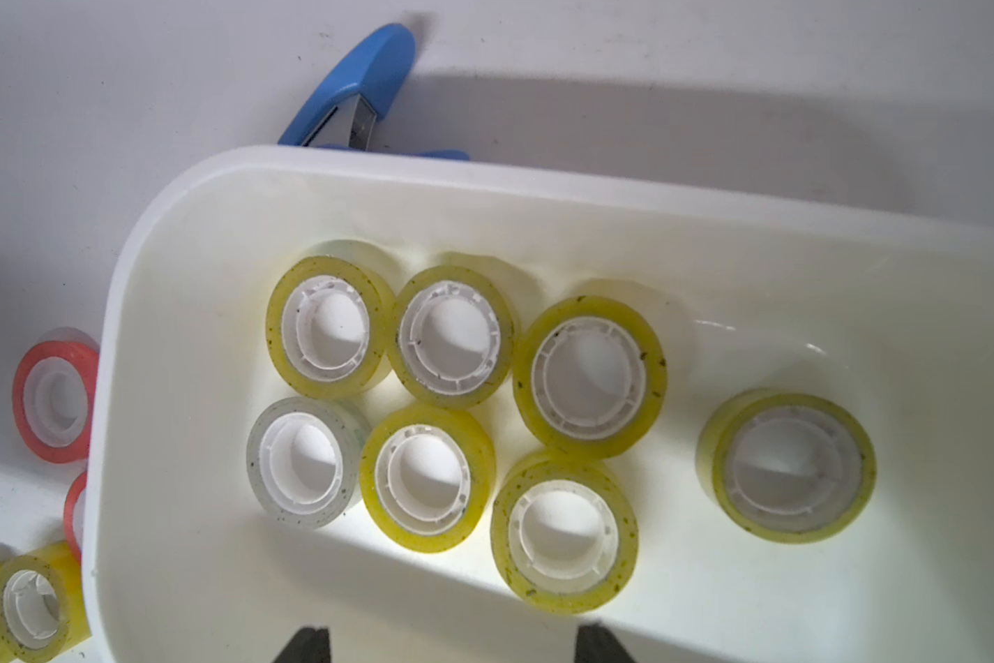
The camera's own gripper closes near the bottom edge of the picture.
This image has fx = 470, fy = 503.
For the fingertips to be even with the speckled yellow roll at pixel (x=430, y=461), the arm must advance 3 inches.
